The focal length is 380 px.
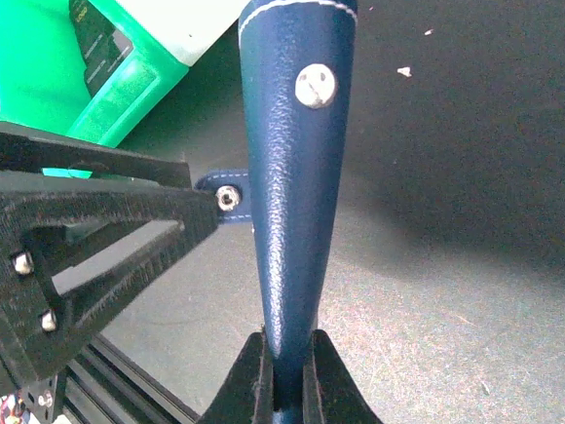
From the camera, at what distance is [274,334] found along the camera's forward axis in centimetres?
7.2

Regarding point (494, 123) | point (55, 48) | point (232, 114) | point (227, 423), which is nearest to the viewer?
point (227, 423)

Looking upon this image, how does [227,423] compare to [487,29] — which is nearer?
[227,423]

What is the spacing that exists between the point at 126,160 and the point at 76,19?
24.2 cm

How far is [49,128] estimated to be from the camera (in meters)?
0.259

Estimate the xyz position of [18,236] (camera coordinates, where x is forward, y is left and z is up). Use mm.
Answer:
(99, 70, -6)

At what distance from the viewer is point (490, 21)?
15.3 centimetres

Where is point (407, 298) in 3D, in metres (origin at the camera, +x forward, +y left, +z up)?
(0.170, -0.056, -0.039)

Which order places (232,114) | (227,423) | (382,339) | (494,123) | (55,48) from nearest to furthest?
(227,423)
(494,123)
(382,339)
(232,114)
(55,48)

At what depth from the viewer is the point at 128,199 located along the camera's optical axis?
0.118 m

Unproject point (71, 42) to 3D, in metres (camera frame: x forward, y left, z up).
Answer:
(0.313, 0.175, 0.141)

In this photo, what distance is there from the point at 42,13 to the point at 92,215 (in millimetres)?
285

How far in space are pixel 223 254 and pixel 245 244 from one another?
0.79 inches

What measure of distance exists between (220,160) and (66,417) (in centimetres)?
29.8

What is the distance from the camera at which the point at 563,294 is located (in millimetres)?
138

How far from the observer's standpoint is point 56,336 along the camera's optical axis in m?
0.116

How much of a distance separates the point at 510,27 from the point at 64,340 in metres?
0.196

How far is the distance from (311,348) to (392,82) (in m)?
0.138

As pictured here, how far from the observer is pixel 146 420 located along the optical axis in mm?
282

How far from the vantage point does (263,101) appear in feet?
0.218

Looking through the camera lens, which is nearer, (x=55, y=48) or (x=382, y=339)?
(x=382, y=339)

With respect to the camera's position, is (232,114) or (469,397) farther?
(232,114)

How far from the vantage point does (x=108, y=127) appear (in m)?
0.247
